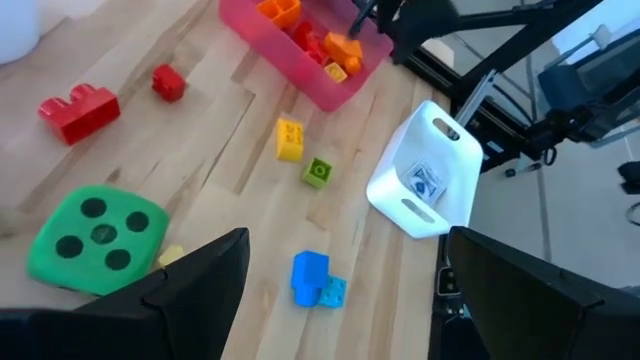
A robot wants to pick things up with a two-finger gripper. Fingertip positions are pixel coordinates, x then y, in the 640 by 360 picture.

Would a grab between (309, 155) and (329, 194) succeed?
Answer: Yes

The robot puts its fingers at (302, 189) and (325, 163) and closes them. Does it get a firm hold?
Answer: Yes

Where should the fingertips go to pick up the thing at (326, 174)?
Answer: [[297, 165], [330, 185]]

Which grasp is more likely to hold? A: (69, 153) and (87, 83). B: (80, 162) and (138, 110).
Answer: A

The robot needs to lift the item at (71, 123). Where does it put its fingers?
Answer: [[57, 94], [103, 134]]

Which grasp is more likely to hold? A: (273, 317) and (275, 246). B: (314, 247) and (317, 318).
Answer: B

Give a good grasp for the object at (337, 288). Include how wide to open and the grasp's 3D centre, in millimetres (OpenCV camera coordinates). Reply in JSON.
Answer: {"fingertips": [[307, 246], [326, 319]], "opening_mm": 88, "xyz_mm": [-7, 120, 393]}

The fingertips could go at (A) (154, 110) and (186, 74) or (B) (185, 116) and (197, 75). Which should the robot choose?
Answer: A

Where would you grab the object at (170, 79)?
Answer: [[150, 78], [184, 100]]

